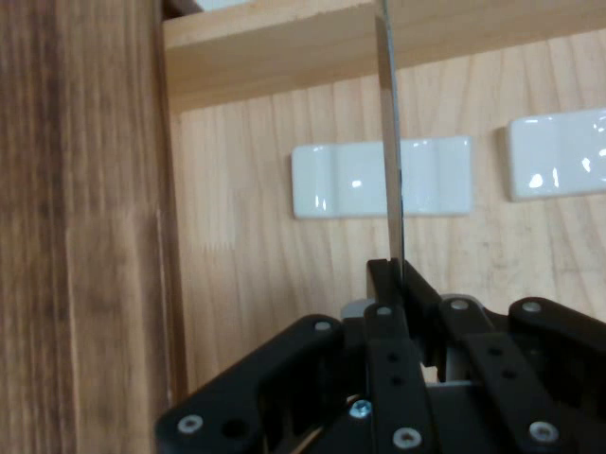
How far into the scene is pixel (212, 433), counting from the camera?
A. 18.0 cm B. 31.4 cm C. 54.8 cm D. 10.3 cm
D. 10.3 cm
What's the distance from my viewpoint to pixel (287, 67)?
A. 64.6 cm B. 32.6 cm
B. 32.6 cm
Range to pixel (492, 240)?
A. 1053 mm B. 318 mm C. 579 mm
B. 318 mm
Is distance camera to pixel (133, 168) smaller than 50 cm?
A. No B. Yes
B. Yes
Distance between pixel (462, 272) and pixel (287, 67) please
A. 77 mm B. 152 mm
B. 152 mm
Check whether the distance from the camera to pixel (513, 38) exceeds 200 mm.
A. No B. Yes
B. Yes
